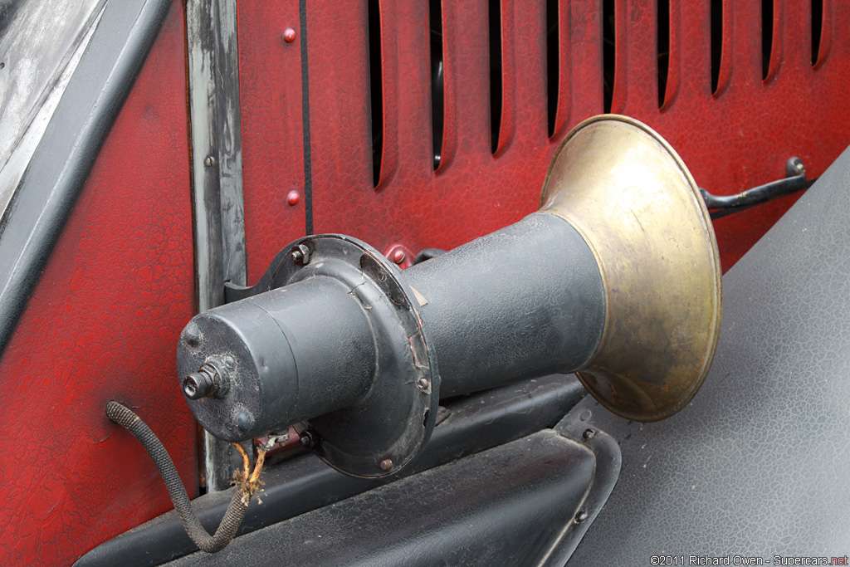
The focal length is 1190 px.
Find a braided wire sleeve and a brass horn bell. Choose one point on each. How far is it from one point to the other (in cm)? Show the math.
Braided wire sleeve: pixel (178, 486), depth ≈ 63.1 cm
Brass horn bell: pixel (642, 262), depth ≈ 69.1 cm
Offset in the image plane ≈ 28.3 cm
Depth offset = 69.1 - 63.1 = 6.0 cm
Total distance = sqrt(offset in the image plane^2 + depth offset^2) = sqrt(28.3^2 + 6.0^2) = 28.9 cm
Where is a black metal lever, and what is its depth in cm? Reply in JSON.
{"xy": [759, 191], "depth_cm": 87.6}
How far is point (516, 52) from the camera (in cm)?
79.9
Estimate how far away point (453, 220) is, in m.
0.79
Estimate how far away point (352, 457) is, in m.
0.64
